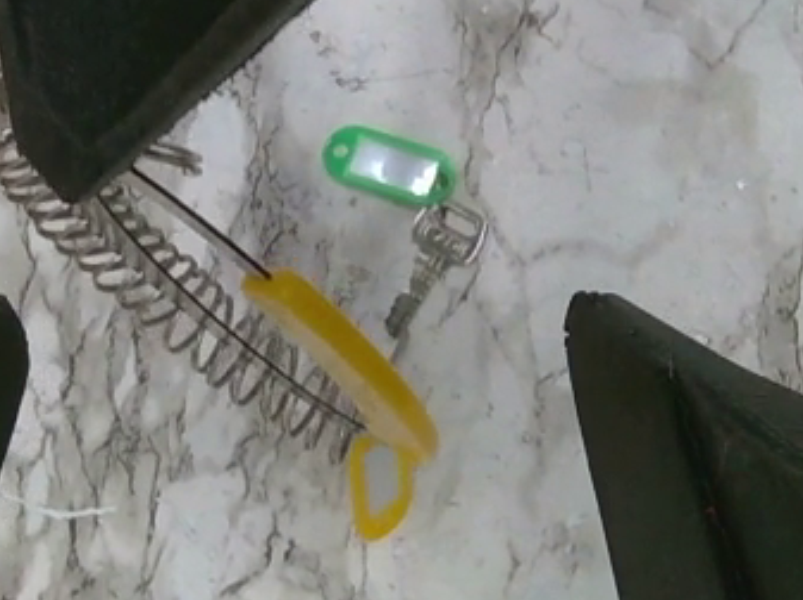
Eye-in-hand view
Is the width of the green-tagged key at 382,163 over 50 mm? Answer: No.
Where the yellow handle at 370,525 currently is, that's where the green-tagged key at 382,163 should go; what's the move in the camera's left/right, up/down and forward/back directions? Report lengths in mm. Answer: 5 mm left / 118 mm down / 35 mm back.
